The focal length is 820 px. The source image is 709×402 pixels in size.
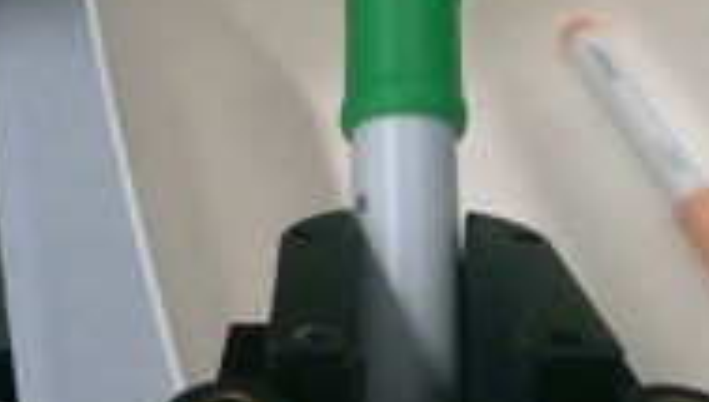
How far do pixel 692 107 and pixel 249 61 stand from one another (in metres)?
0.16

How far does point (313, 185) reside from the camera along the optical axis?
0.32m

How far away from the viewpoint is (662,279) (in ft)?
0.93

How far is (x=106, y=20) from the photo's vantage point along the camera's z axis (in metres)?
0.19

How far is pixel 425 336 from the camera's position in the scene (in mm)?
95

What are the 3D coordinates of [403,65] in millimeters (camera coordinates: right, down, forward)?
(7, -19, 116)

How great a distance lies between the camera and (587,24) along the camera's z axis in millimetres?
323

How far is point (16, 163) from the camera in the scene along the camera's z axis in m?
0.35

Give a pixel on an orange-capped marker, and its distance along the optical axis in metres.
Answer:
(669, 163), 0.288 metres

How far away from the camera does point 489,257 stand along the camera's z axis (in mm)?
93

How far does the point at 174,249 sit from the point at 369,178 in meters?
0.07

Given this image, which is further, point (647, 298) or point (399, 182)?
point (647, 298)

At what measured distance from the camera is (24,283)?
12.83 inches

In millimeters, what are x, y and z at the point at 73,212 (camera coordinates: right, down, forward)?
(-118, 5, 338)

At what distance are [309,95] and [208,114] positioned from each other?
74mm

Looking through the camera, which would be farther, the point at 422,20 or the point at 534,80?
the point at 534,80

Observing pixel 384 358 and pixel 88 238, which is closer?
pixel 384 358

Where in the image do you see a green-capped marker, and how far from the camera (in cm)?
[403,50], 11.7 cm

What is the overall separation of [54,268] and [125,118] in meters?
0.18
